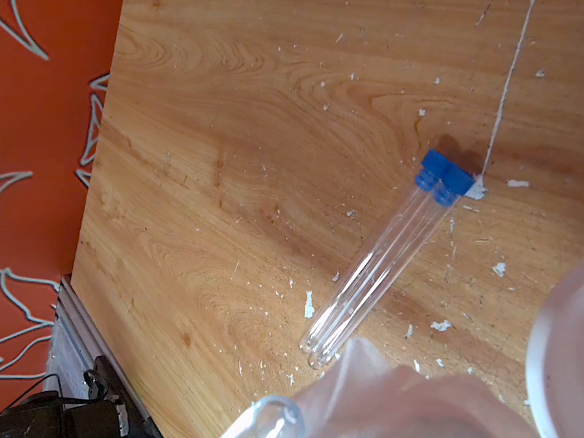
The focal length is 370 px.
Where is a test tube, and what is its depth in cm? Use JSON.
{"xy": [441, 181], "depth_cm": 21.2}
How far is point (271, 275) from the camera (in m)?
0.32
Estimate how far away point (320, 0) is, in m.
0.29
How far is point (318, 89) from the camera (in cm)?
29.1
